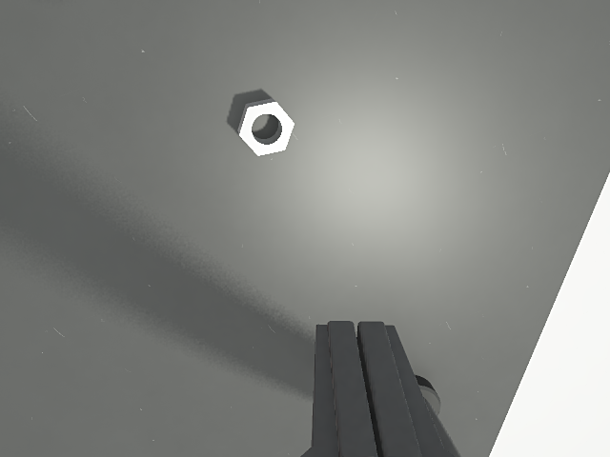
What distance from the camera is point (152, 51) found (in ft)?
1.019

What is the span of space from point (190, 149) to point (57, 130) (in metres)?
0.100

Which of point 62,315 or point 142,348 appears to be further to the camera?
point 142,348

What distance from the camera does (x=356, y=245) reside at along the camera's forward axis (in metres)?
0.416

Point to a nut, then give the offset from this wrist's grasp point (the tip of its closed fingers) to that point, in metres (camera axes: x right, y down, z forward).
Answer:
(273, 141), offset (-0.038, -0.100, 0.233)

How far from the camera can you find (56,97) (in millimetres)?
309

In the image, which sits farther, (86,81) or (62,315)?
(62,315)

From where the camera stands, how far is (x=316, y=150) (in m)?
0.368

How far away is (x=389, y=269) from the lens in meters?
0.436

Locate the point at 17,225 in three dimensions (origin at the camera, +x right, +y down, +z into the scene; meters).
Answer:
(-0.237, -0.003, 0.341)

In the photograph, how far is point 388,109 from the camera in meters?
0.366

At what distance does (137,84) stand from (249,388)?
1.079ft

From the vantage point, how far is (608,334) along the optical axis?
1920 millimetres

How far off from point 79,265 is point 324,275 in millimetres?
226

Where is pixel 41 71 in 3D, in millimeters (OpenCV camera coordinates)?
(-191, -114, 301)

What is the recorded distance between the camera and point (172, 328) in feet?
1.355

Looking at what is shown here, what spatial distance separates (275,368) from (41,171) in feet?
0.975

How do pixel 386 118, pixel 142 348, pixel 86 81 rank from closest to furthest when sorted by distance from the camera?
pixel 86 81, pixel 386 118, pixel 142 348
